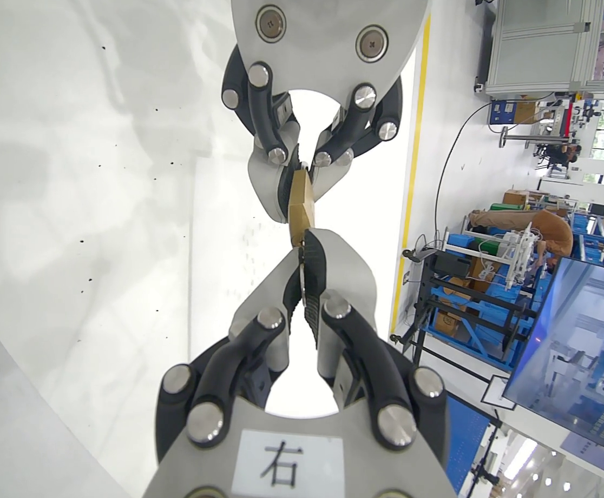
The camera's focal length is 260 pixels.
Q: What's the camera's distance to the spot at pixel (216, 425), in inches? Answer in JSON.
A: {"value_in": 2.3}
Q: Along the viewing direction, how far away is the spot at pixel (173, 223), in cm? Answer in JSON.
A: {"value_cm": 24.6}
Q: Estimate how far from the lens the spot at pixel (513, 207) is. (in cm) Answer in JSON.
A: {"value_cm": 456.8}
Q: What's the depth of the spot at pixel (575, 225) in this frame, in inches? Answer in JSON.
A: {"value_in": 209.0}
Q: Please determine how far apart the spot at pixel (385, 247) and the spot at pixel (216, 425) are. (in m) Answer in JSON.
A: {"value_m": 0.531}
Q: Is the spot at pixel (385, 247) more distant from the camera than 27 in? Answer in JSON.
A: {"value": false}
